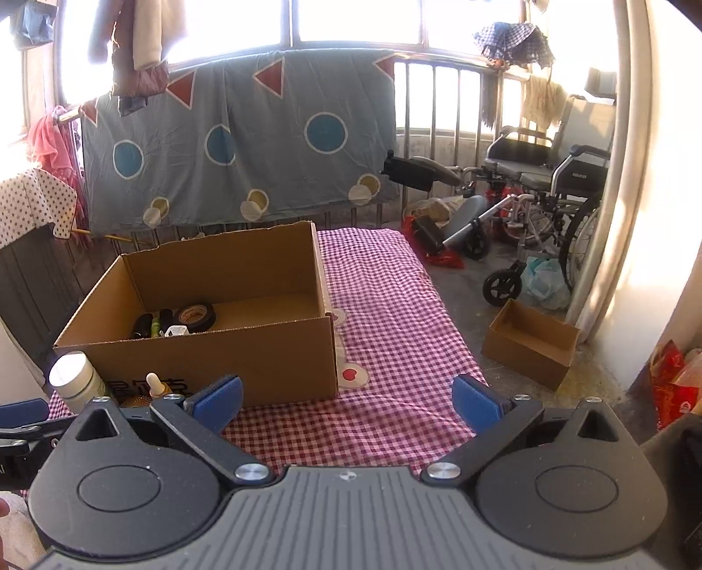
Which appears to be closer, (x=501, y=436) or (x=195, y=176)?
(x=501, y=436)

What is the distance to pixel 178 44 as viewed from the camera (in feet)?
2.593

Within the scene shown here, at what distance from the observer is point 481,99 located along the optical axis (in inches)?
54.66

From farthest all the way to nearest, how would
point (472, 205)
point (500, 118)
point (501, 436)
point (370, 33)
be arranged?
point (500, 118)
point (370, 33)
point (472, 205)
point (501, 436)

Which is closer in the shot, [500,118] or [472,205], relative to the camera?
[472,205]

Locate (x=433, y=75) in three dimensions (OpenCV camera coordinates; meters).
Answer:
(0.422, -1.112, 1.310)

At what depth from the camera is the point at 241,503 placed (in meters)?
0.046

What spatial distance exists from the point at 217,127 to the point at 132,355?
141.6 cm

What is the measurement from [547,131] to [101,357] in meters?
2.087

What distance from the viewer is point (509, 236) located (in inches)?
59.77

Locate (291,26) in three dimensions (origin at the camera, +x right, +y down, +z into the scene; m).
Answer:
(-0.289, -1.397, 1.223)

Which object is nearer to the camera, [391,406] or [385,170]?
[391,406]

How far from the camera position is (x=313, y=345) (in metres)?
0.275

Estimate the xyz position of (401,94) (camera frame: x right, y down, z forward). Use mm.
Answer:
(258, -1004, 1367)

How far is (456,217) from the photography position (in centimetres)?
109.5

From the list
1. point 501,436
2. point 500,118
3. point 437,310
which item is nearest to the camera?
point 501,436

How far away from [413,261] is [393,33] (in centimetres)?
155.1

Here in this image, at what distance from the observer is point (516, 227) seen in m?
0.994

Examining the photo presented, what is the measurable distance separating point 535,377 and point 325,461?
2.792 feet

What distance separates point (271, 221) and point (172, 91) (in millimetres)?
872

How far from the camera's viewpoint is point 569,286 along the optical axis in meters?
1.063

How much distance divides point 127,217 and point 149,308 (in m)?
1.400

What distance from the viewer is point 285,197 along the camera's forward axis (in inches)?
61.34
